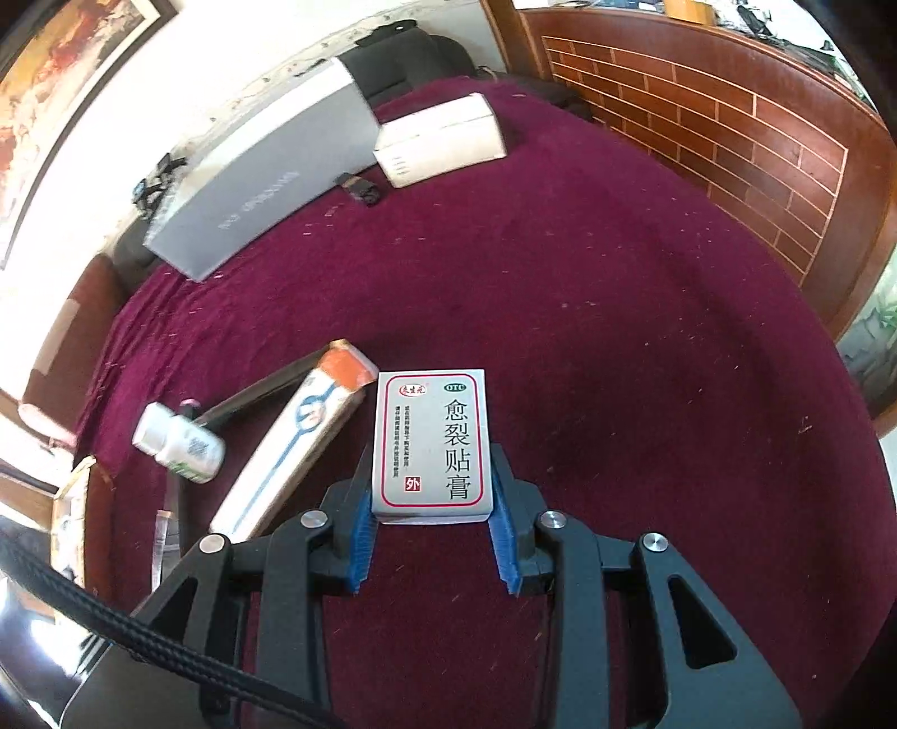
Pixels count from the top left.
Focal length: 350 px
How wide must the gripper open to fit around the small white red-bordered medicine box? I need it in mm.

around 33 mm

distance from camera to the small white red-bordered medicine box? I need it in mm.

around 95 mm

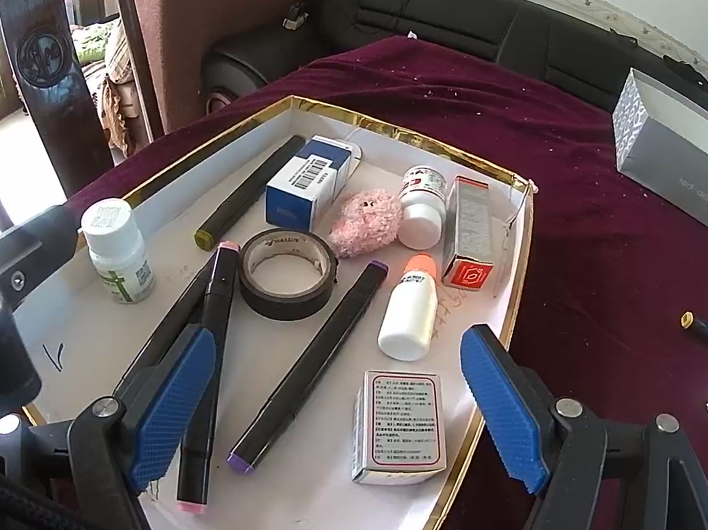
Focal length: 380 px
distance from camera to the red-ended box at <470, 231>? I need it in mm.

around 240 mm

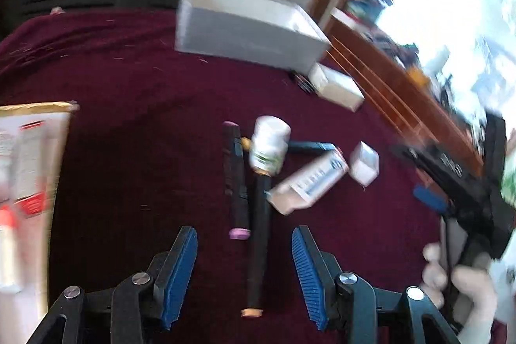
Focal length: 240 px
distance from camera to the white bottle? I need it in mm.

around 243 mm

